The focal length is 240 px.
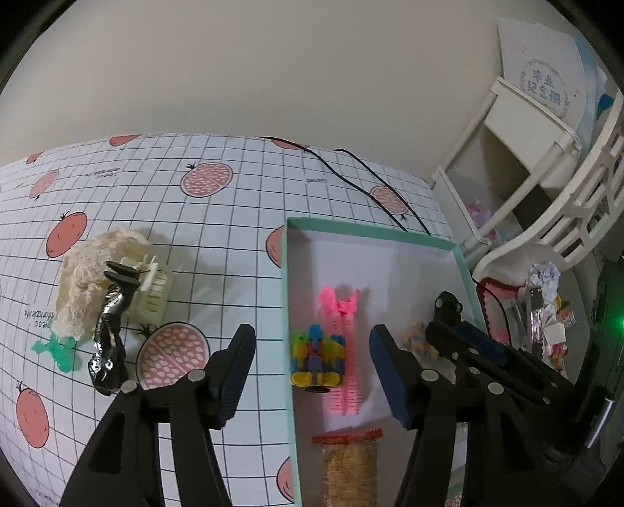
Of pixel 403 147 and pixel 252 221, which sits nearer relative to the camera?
pixel 252 221

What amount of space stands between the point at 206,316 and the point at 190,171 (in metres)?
0.197

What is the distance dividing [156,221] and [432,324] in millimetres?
284

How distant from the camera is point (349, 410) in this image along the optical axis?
156mm

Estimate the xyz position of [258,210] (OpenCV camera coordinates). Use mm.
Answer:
(-61, -66, 261)

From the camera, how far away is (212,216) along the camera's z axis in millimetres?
240

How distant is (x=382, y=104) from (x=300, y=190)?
0.257 meters

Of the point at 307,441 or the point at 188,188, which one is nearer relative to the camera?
the point at 307,441

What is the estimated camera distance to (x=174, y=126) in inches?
13.33

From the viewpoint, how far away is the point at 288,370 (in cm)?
15.5

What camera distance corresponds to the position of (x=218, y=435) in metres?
0.141

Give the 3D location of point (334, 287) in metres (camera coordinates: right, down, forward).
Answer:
(0.021, 0.018, 0.232)

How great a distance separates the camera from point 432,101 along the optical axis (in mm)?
336

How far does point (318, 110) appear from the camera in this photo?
366 mm

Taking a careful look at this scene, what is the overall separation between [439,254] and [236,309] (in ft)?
0.859

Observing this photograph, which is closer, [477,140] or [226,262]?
[226,262]

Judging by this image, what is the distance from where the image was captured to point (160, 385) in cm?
14.6

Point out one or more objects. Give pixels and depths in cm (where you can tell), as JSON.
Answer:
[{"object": "cream lace scrunchie", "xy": [93, 273]}, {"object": "checked fruit-print tablecloth", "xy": [218, 242], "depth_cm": 22.7}, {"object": "teal-rimmed box", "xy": [286, 296], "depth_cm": 18.2}, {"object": "red serrated seal", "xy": [348, 436], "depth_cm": 15.5}]
